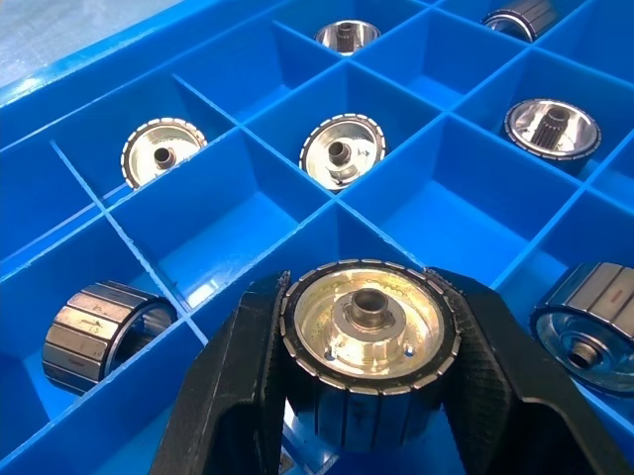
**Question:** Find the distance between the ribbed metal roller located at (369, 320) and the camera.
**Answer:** 7 centimeters, roughly.

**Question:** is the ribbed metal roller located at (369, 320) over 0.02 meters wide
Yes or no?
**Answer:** yes

